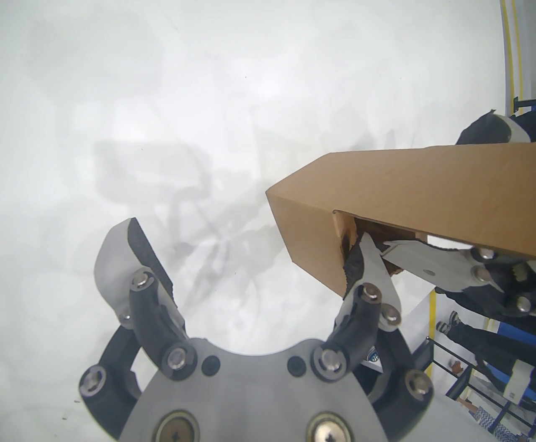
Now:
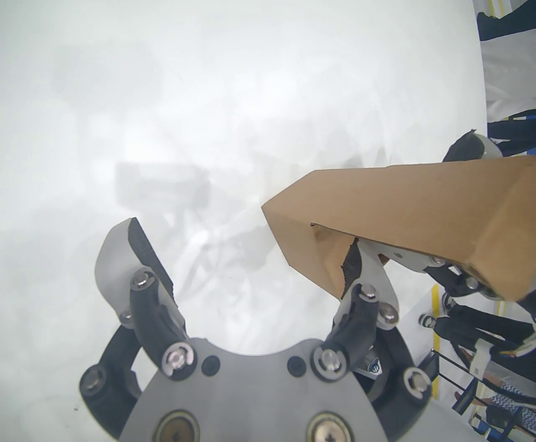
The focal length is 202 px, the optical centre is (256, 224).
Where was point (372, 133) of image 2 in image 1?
[384, 112]
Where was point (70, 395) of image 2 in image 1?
[57, 404]
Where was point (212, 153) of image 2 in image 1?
[207, 130]
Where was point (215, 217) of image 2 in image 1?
[212, 205]
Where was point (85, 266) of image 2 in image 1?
[61, 264]
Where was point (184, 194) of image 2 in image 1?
[175, 178]
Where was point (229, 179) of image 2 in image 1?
[227, 161]
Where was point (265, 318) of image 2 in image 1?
[267, 315]
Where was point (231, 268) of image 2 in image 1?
[231, 262]
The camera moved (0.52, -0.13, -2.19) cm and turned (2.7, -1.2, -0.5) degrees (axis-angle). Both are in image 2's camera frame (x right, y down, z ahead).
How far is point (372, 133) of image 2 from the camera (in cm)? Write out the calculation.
In image 1: (384, 112)
Lens distortion: too large to triangulate
Depth ≈ 24.2 cm
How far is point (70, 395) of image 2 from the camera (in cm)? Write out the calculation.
In image 1: (57, 404)
Lens distortion: too large to triangulate
Depth ≈ 15.5 cm
